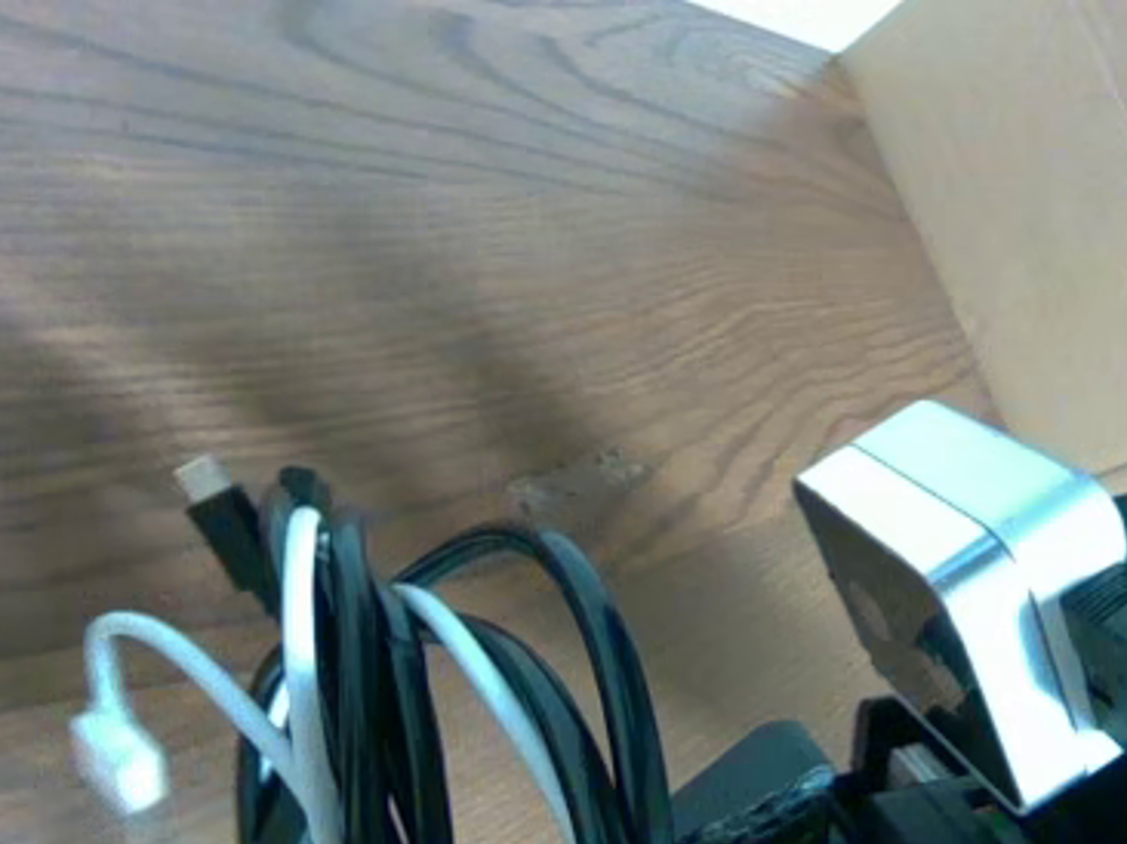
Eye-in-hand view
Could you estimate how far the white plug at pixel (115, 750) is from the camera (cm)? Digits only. 26.8
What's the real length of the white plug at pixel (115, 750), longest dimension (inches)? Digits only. 1.2
